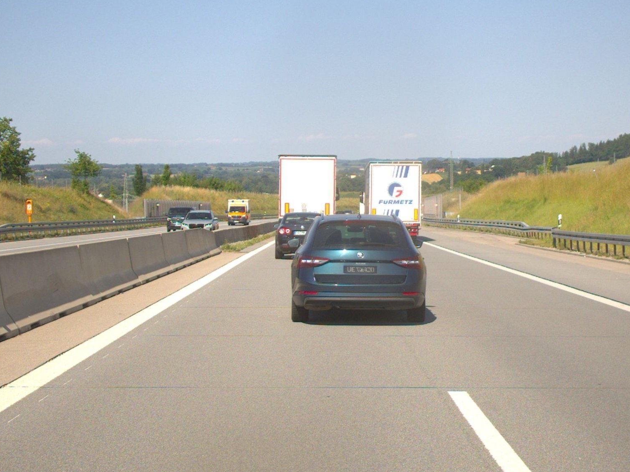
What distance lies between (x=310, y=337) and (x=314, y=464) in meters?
8.45

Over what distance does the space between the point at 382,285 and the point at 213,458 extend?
8175 mm

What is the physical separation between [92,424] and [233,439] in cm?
124

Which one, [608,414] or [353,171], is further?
[353,171]

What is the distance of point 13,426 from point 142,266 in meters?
19.6

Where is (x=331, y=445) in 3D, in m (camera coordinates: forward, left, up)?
(9.20, -0.10, -1.34)

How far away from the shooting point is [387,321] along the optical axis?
19483mm

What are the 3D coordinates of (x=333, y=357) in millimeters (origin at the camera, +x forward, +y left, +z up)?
(14776, -189, -1254)

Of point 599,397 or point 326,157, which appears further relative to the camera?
point 326,157

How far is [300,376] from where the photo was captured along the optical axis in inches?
517

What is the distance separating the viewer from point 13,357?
15076 mm

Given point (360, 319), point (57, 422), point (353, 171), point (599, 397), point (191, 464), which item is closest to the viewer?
point (191, 464)

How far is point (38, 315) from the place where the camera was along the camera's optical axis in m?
18.7

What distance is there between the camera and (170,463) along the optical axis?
8.68 metres

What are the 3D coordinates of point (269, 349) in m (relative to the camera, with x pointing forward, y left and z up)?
(15.69, 0.50, -1.24)

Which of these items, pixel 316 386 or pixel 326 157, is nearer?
pixel 316 386

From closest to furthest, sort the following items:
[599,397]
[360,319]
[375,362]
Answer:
[599,397], [375,362], [360,319]

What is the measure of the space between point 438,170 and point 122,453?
61.1 metres

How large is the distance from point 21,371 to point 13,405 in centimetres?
252

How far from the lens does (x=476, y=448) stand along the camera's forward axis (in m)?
9.17

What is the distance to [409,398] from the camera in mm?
11673

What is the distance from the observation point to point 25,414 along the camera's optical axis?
10.6 m

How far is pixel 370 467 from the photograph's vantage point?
8533mm
